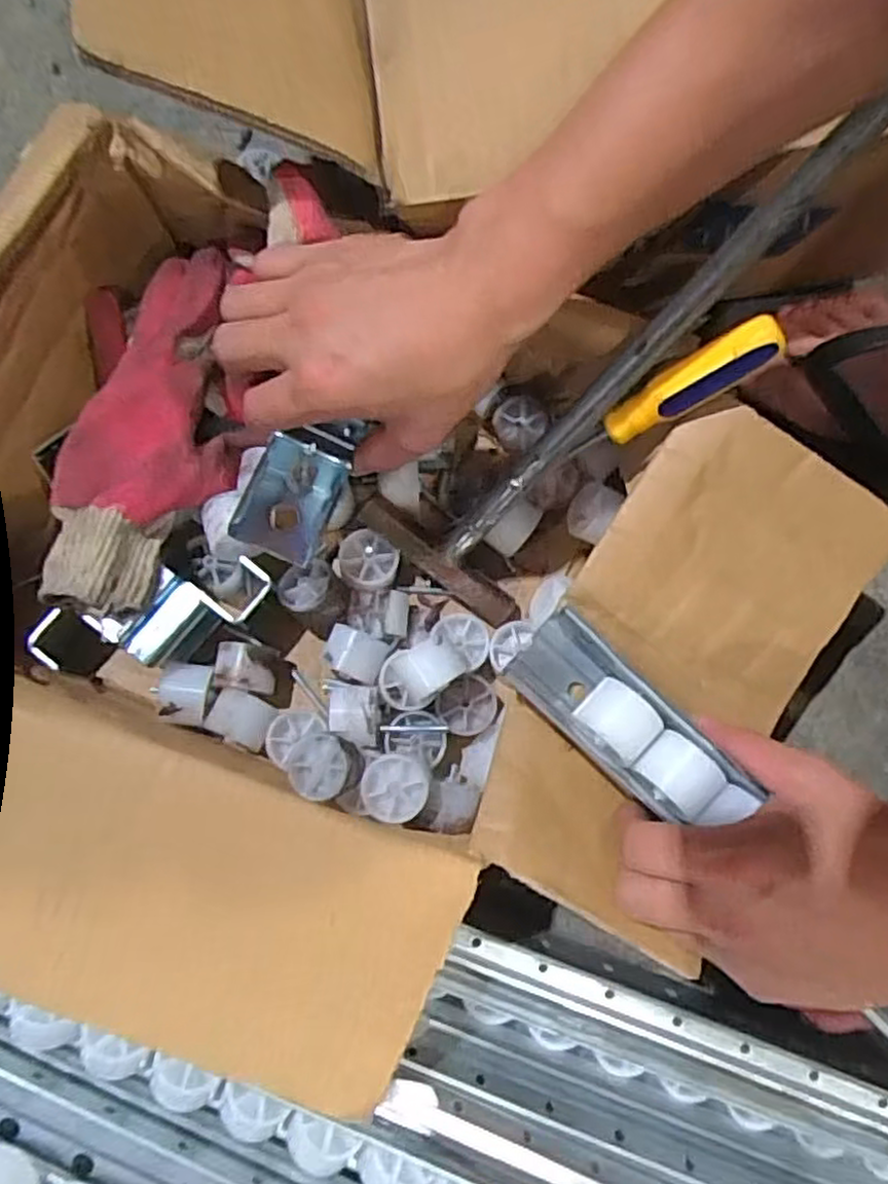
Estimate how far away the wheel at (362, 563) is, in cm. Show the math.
Edges: (333, 561), (400, 561)
True span ~ 3.9 cm
Span in the image = 400 - 333 = 67 px
Focal length ~ 730 px
Depth = focal length * true span / span in the image = 730 * 3.9 / 67 = 42.5 cm
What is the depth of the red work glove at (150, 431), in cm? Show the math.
Edges: (226, 258), (39, 600)
True span ~ 21.4 cm
Span in the image = sqrt((226 - 39)**2 + (600 - 258)**2) = 390 px
Depth = focal length * true span / span in the image = 730 * 21.4 / 390 = 40.1 cm
